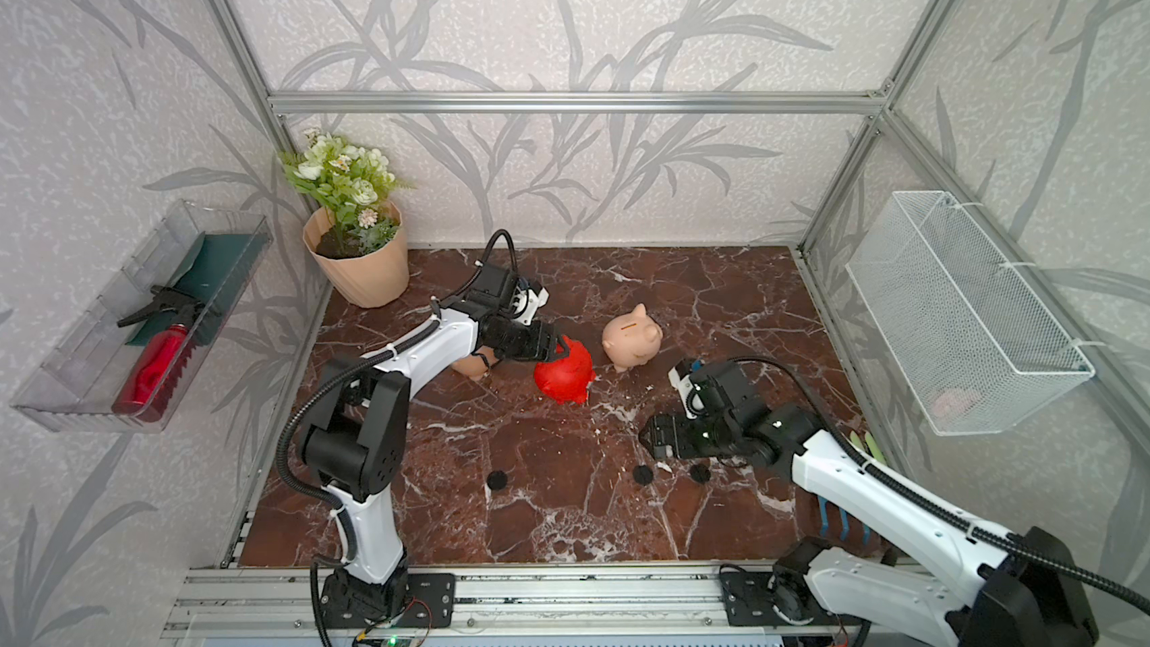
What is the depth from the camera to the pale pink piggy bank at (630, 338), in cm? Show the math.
Edge pixels: (606, 356), (655, 320)
Actual span ≈ 12.0 cm
Apparent span = √((655 − 606)² + (356 − 320)²) = 61 px
Focal length ≈ 500 px
Distance = focal length × actual span / apparent span = 500 × 12.0 / 61 = 98.4 cm
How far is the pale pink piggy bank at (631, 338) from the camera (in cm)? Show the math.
Edge pixels: (615, 316), (647, 361)
Actual span ≈ 10.7 cm
Apparent span = √((647 − 615)² + (361 − 316)²) = 55 px
Distance = focal length × actual span / apparent span = 500 × 10.7 / 55 = 97.3 cm
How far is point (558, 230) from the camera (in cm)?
124.2
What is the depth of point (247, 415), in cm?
93.5
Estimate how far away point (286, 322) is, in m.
1.074
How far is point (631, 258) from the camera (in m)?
1.213
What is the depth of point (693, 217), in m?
1.222
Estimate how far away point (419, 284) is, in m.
1.158
